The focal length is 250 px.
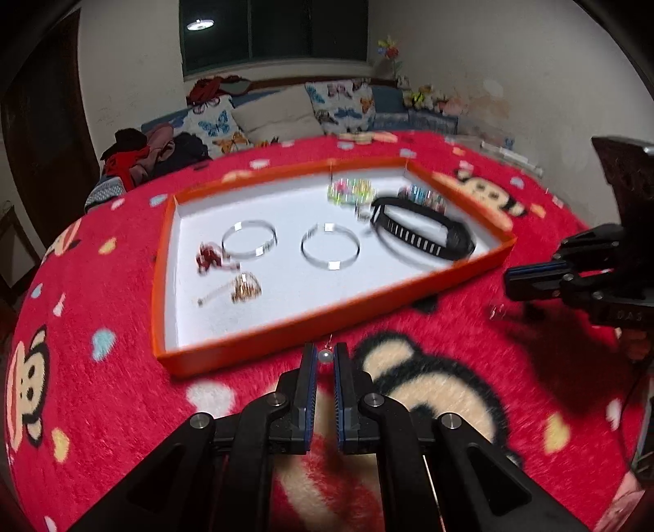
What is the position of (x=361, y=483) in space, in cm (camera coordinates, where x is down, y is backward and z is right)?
(9.8, -9.5, 1.7)

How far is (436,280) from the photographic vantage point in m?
0.163

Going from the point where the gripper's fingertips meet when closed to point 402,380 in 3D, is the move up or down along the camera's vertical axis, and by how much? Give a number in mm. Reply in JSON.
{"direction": "down", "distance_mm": 21}

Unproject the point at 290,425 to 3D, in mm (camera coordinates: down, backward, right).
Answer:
(46, -72, -12)

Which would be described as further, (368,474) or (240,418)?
(368,474)

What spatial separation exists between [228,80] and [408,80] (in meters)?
1.714

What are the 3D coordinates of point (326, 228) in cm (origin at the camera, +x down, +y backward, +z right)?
(-5.1, -22.7, -0.1)

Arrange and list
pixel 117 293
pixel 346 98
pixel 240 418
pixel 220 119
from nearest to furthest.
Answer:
pixel 240 418 < pixel 117 293 < pixel 220 119 < pixel 346 98

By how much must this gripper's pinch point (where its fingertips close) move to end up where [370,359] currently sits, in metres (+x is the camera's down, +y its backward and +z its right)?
(0.010, -0.014, 0.026)

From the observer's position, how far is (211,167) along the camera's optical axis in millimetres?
354

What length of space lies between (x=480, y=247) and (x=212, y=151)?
152.1cm

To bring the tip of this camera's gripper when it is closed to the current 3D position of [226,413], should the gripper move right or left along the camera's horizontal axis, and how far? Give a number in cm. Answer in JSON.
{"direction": "left", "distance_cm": 5.6}

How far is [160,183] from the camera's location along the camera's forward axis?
333mm

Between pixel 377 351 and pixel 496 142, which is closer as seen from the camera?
pixel 377 351

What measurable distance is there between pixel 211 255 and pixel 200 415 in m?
0.147

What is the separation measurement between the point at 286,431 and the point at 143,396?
119mm

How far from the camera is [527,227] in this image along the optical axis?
0.260 metres

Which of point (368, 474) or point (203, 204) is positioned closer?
point (368, 474)

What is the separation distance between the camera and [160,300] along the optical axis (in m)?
0.139

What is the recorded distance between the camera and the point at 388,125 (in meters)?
1.851

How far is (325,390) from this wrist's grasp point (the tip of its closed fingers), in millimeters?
24

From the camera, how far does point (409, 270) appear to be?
0.196 m

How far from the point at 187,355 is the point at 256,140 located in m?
1.682

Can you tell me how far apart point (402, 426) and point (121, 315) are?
0.715 ft

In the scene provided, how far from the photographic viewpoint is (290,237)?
217 mm

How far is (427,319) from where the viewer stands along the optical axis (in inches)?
6.47

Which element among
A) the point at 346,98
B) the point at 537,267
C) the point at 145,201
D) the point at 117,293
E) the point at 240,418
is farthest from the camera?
the point at 346,98
